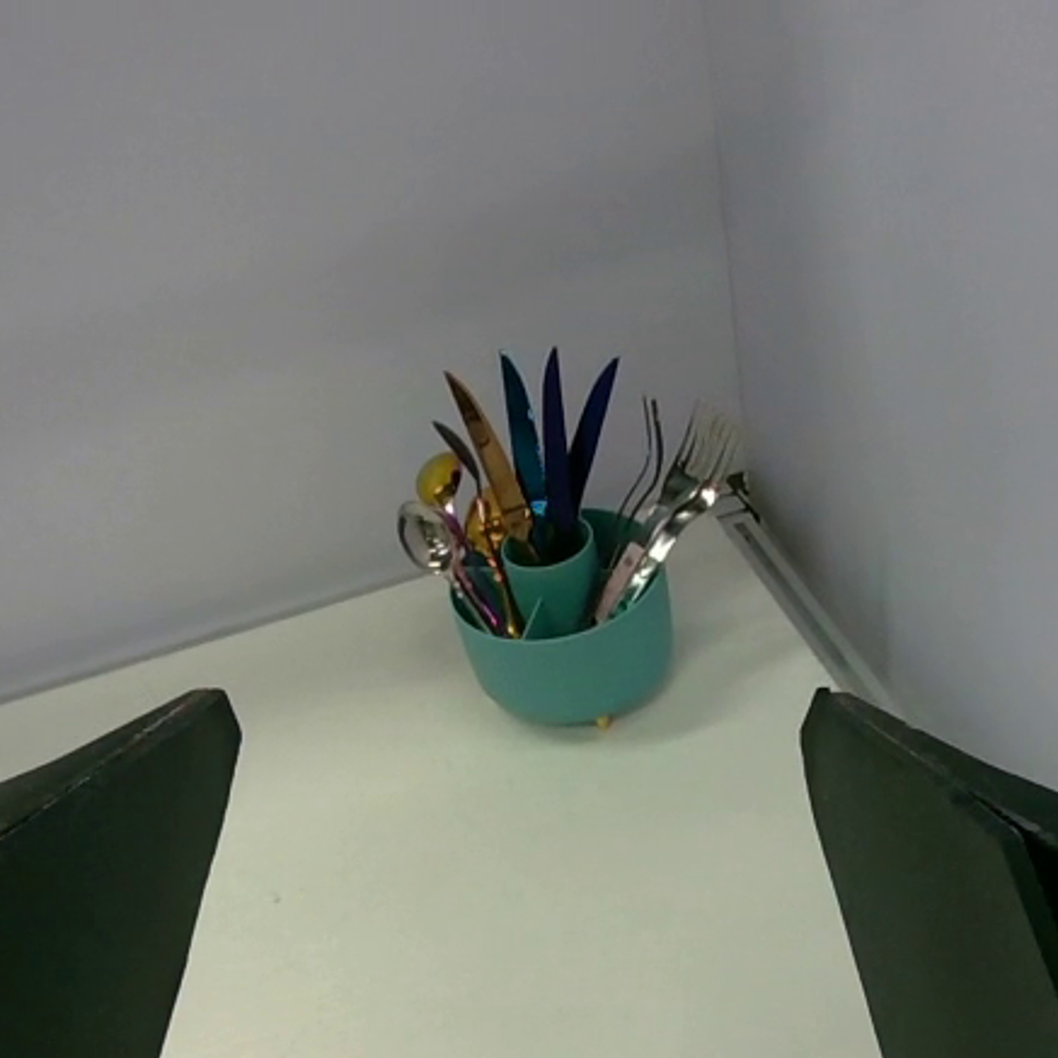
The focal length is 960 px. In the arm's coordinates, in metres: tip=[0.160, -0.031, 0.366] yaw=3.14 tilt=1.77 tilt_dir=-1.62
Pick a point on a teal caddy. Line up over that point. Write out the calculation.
Teal caddy: pixel (562, 642)
Where the gripper would land: below the image
Gap right in the image ≈ -0.036 m
Gap up in the image ≈ 0.343 m
Image right, in the arm's axes = (cos(yaw), sin(yaw)) = (cos(3.14), sin(3.14)) = (-1.000, 0.002)
Image up, in the arm's axes = (-sin(yaw), cos(yaw)) = (-0.002, -1.000)
Move = gap right × image right + gap up × image up = -0.036 × (-1.000, 0.002) + 0.343 × (-0.002, -1.000) = (0.035, -0.343) m
New position = tip + move = (0.160, -0.031) + (0.035, -0.343) = (0.195, -0.374) m
Distance to move = √(0.035² + (-0.343)²) = 0.345 m
Lined up to begin with (within 0.02 m)? 0.345 ≥ 0.02, so no
